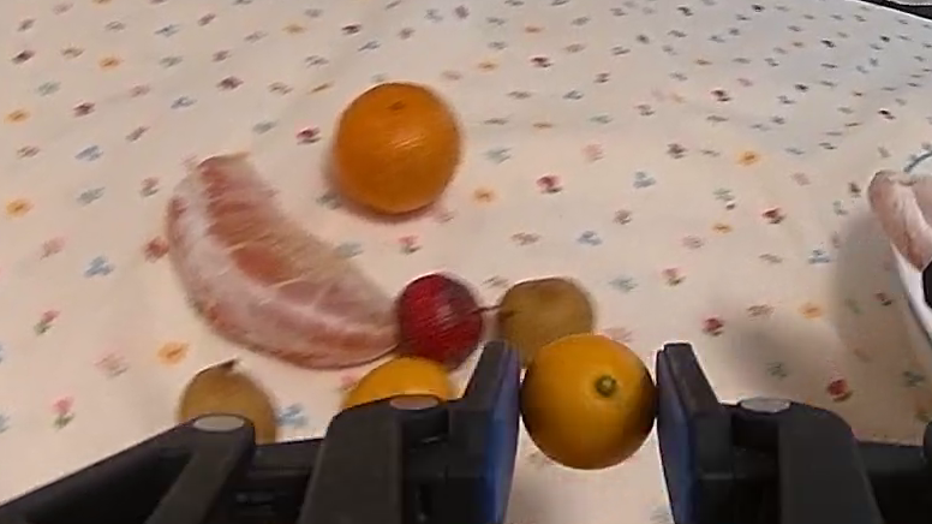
Would the robot find the small round orange citrus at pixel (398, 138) narrow enough for its fingers, which open to 0.07 metres? Yes.
Picture-wise, does getting the red fruit at pixel (437, 317) to the small round orange citrus require moving it down or up? Up.
